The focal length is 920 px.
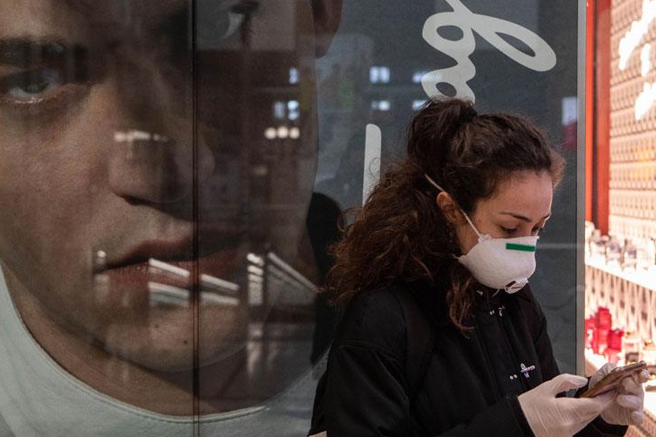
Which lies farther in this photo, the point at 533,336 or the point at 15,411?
the point at 15,411

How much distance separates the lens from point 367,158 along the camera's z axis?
2.62m

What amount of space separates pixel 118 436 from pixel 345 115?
117 centimetres

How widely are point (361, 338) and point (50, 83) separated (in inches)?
64.5

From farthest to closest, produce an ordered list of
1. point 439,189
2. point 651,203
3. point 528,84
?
point 651,203 > point 528,84 > point 439,189

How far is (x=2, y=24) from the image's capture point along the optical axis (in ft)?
8.65

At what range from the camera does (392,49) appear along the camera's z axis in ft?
8.61

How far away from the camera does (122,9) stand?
2.64 meters

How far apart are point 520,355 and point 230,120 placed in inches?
53.8

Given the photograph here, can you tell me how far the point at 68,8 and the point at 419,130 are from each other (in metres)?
1.52

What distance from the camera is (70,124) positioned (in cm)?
265

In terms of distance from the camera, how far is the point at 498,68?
2602 mm

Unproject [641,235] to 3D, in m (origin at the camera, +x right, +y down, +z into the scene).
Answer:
(1.76, 0.09, 5.14)

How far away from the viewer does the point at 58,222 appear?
105 inches

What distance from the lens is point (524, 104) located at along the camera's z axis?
260 cm

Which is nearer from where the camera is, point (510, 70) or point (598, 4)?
point (510, 70)

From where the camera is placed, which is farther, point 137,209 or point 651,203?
point 651,203

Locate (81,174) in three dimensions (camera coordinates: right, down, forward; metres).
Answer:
(-0.72, -0.13, 2.66)

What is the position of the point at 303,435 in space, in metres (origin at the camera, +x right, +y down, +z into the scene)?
(-0.07, 0.64, 2.69)

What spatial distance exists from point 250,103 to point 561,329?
1107 millimetres

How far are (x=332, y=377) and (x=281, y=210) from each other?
1.31 m

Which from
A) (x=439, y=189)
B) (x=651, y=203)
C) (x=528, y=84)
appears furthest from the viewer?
(x=651, y=203)

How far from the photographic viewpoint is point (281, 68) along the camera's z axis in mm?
2628
